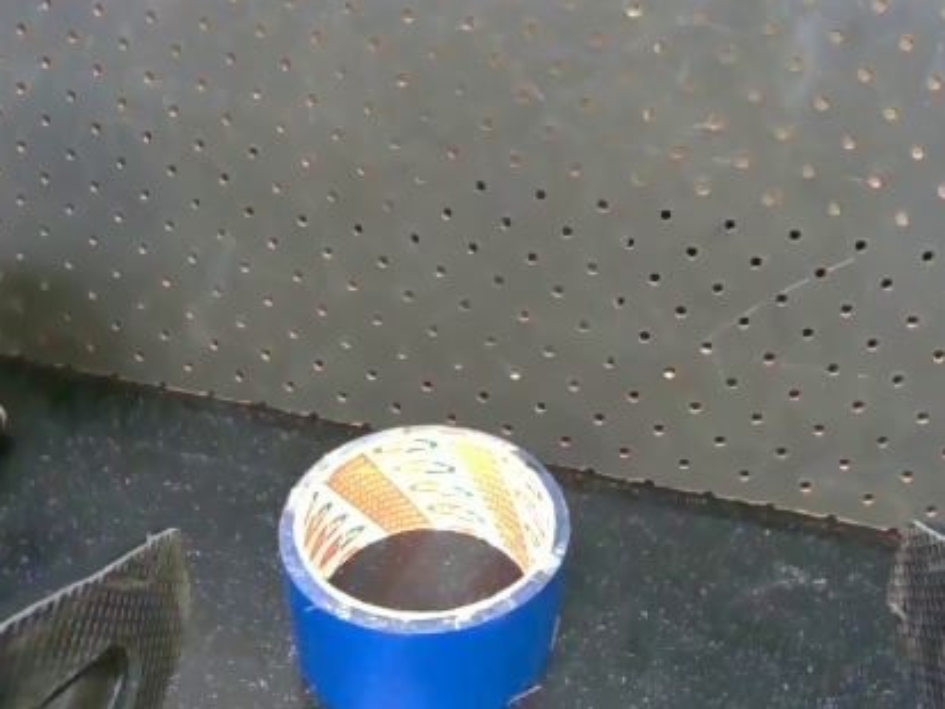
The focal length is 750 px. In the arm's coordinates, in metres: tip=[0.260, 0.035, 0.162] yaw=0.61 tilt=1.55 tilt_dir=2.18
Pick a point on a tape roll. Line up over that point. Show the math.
Tape roll: at (426, 561)
Going straight down, the gripper lands: below the picture
Offset right in the picture: about -0.033 m
Offset up in the picture: about 0.127 m
Picture right, in the arm's axes = (cos(yaw), sin(yaw)) = (cos(0.61), sin(0.61)) = (0.820, 0.573)
Picture up, in the arm's axes = (-sin(yaw), cos(yaw)) = (-0.573, 0.820)
Move = offset right * picture right + offset up * picture up = -0.033 * (0.820, 0.573) + 0.127 * (-0.573, 0.820) = (-0.100, 0.085) m
New position = tip + move = (0.260, 0.035) + (-0.100, 0.085) = (0.160, 0.120) m
Length of the move = sqrt((-0.100)^2 + 0.085^2) = 0.131 m
Lined up to begin with (within 0.02 m)? 0.131 >= 0.02, so no
